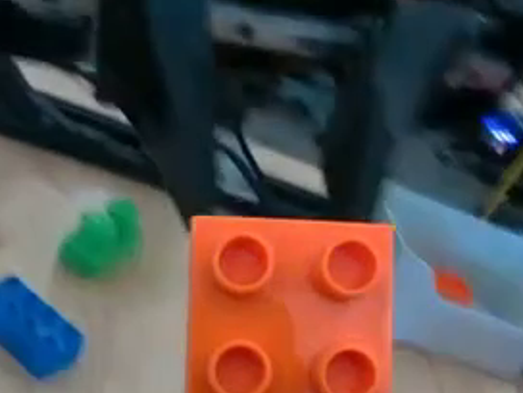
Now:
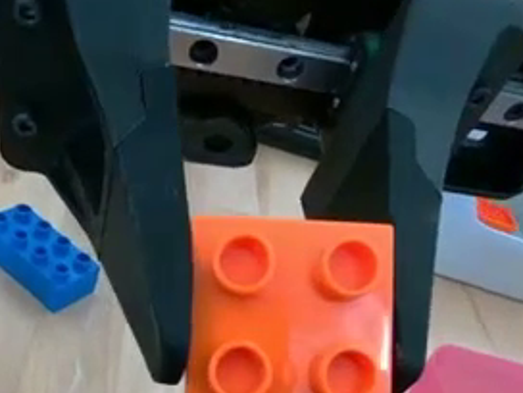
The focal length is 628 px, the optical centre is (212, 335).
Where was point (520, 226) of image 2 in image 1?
[474, 298]
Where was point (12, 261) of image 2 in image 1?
[2, 330]
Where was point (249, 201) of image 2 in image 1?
hidden
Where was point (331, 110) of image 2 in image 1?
moved
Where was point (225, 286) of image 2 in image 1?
moved
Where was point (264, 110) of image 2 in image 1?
moved
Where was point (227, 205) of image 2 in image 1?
hidden
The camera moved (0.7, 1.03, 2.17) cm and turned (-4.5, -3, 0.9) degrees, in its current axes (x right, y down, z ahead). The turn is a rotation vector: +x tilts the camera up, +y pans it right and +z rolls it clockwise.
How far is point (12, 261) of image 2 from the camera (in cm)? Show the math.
In image 1: (2, 330)
Lens distortion: small
With the camera's turn undone = (2, 330) rotated by (4.5, 3, -0.9) degrees = (37, 284)
Disparity in x = 37 - 12 = 25 px
Pixels from centre = 37 - 212 = -175 px
Depth = (focal length · move right - pixels from centre · move ahead) / disparity = (628 · 0.7 - (-175) · 2.17) / 25 = (439.6 - (-379.75)) / 25 = 819.35 / 25 = 32.8 cm
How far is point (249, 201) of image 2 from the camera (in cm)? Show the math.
In image 1: hidden, so can't triangulate
Estimated depth ≈ 47.1 cm
